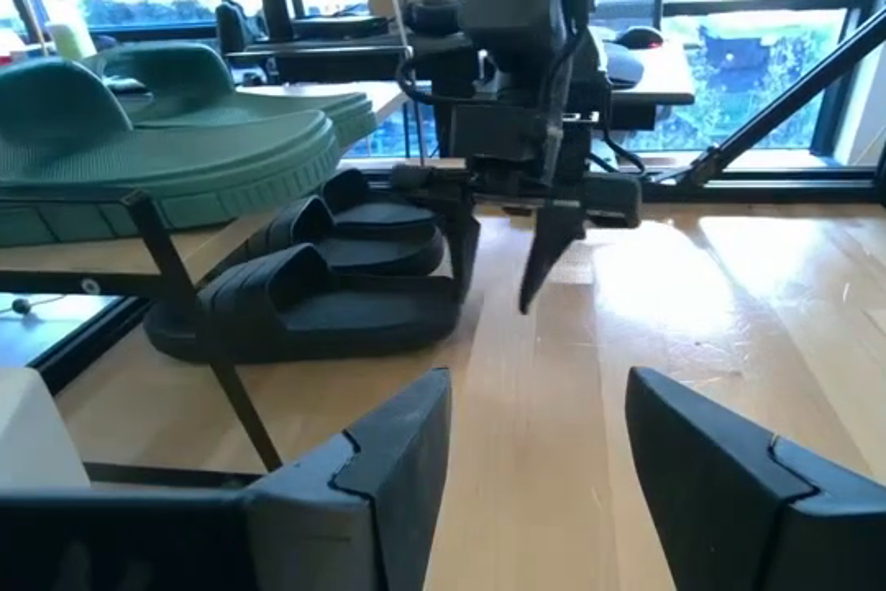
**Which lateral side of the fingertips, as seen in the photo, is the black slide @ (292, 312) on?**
left

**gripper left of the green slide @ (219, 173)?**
no

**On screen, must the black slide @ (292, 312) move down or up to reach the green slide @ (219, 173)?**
up

